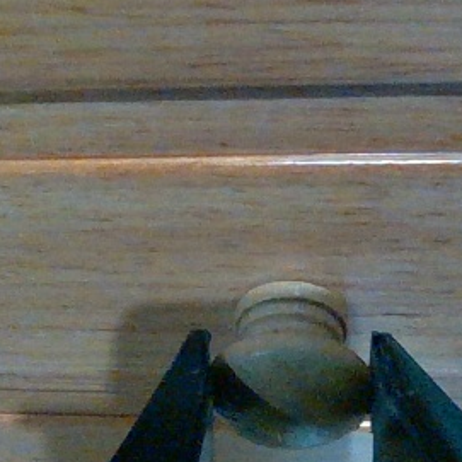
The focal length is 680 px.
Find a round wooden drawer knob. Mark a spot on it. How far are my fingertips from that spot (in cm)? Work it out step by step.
Where the fingertips would meet: pixel (287, 357), depth: about 10.2 cm
Round wooden drawer knob: pixel (292, 389), depth: about 8.9 cm
Ahead = object depth - fingertip depth = 8.9 - 10.2 = -1.3 cm
Right of the fingertips: about 0.0 cm
Down from the fingertips: about 0.2 cm
Total distance = sqrt(ahead^2 + right^2 + down^2) = sqrt((-1.3)^2 + 0.0^2 + 0.2^2) = 1.3 cm
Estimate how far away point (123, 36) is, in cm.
7.3
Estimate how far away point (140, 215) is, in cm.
9.4
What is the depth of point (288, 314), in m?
0.10
